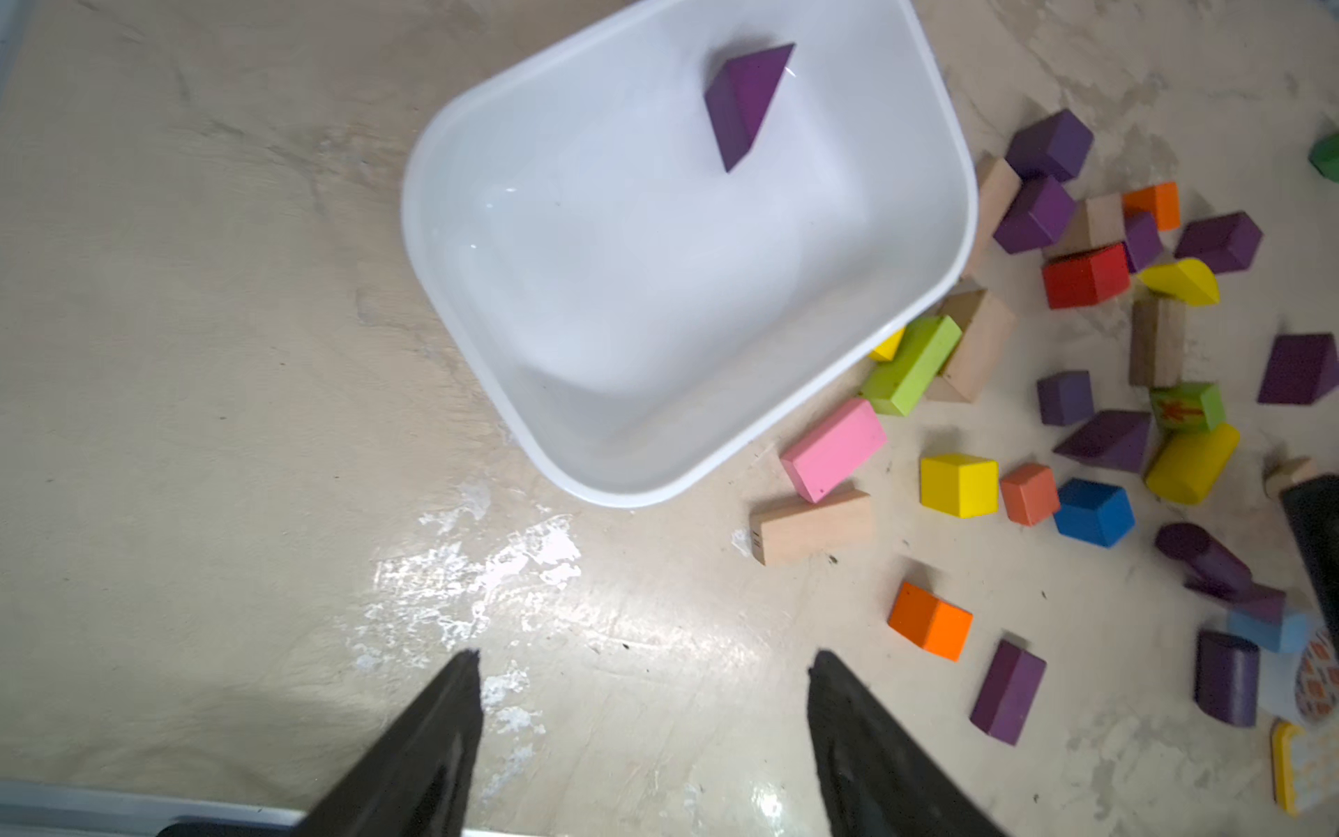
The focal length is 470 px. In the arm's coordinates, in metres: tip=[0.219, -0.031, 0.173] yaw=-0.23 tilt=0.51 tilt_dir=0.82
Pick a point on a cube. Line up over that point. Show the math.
Cube: pixel (959, 480)
Going straight down, the gripper lands at: (567, 500)
Gap right in the image ≈ 0.227 m
Gap up in the image ≈ 0.003 m
Image right, in the arm's axes = (cos(yaw), sin(yaw)) = (cos(-0.23), sin(-0.23)) = (0.974, -0.228)
Image up, in the arm's axes = (-sin(yaw), cos(yaw)) = (0.228, 0.974)
Move = gap right * image right + gap up * image up = 0.227 * (0.974, -0.228) + 0.003 * (0.228, 0.974) = (0.222, -0.049) m
Goal = tip + move = (0.219, -0.031) + (0.222, -0.049) = (0.441, -0.080) m
Length of the move = sqrt(0.222^2 + (-0.049)^2) = 0.227 m
Lined up to begin with (within 0.02 m)? 0.227 >= 0.02, so no
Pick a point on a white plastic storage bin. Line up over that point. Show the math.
White plastic storage bin: pixel (653, 294)
Going straight down, the gripper lands at: (567, 500)
Gap right in the image ≈ 0.045 m
Gap up in the image ≈ 0.102 m
Image right, in the arm's axes = (cos(yaw), sin(yaw)) = (cos(-0.23), sin(-0.23)) = (0.974, -0.228)
Image up, in the arm's axes = (-sin(yaw), cos(yaw)) = (0.228, 0.974)
Move = gap right * image right + gap up * image up = 0.045 * (0.974, -0.228) + 0.102 * (0.228, 0.974) = (0.067, 0.089) m
Goal = tip + move = (0.219, -0.031) + (0.067, 0.089) = (0.286, 0.058) m
Length of the move = sqrt(0.067^2 + 0.089^2) = 0.111 m
Lined up to begin with (within 0.02 m)? 0.111 >= 0.02, so no
